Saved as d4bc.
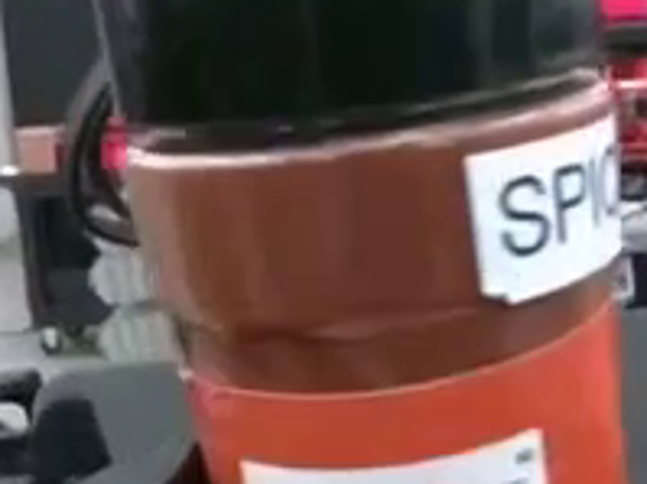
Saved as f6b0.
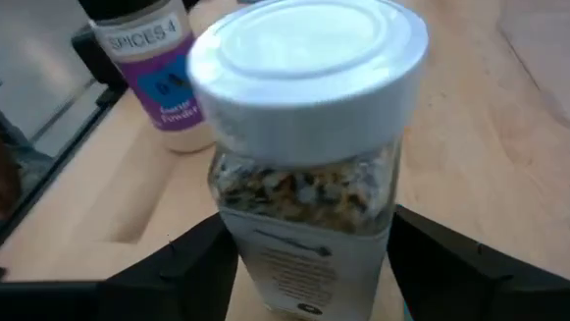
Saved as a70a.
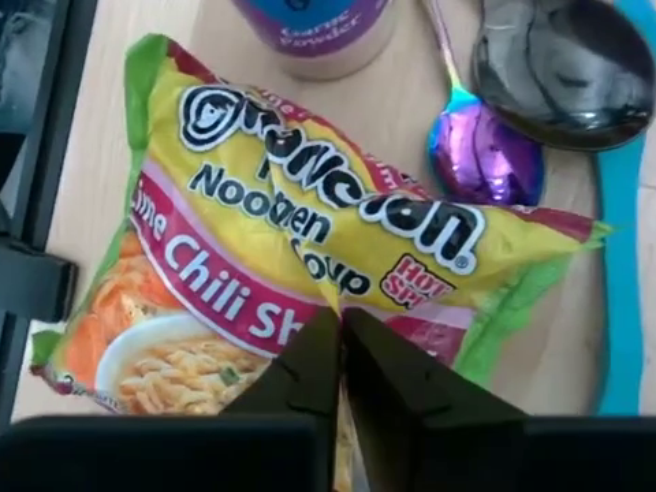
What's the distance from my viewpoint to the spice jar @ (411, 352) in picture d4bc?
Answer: 8.1 centimetres
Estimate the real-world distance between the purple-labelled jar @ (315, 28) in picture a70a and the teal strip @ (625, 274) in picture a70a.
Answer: 10.7 centimetres
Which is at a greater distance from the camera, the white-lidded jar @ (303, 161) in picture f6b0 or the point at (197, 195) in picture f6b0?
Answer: the point at (197, 195) in picture f6b0
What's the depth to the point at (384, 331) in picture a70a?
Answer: 9.0 centimetres
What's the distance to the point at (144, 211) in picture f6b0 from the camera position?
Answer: 19.4 centimetres
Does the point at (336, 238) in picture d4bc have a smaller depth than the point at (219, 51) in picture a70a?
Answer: yep
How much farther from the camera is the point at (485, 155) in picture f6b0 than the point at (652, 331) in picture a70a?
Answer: 4.7 centimetres
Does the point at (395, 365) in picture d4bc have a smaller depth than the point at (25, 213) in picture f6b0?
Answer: yep
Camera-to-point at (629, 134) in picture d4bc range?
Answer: 216.4 centimetres
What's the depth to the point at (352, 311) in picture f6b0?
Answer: 10.4 centimetres
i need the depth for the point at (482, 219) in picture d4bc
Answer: 7.9 centimetres
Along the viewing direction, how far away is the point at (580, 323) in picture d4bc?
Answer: 8.5 centimetres
